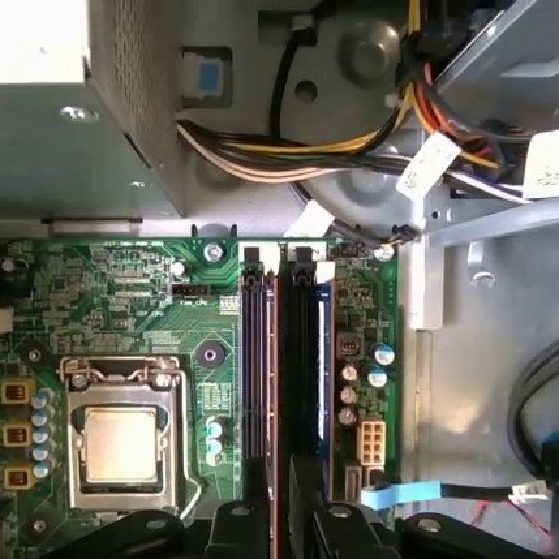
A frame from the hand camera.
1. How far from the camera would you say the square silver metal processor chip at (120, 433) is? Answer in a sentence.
From where the picture was taken, the square silver metal processor chip at (120, 433) is about 21.7 cm away.
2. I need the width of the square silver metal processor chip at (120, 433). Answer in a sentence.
A grasp on the square silver metal processor chip at (120, 433) requires a jaw opening of about 3.1 cm.
